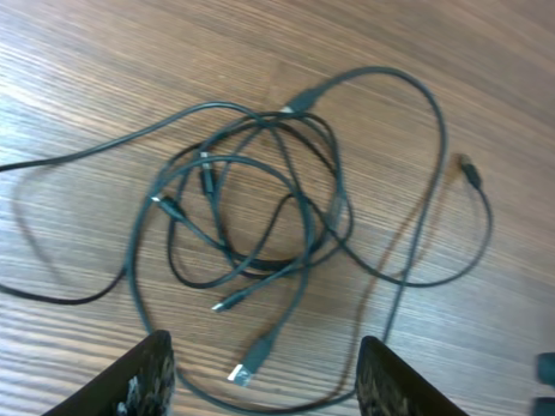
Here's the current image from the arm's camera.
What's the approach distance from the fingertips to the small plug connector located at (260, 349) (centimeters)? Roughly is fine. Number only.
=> 14
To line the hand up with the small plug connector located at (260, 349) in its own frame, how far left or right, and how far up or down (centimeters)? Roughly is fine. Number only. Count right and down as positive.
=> -1, 14
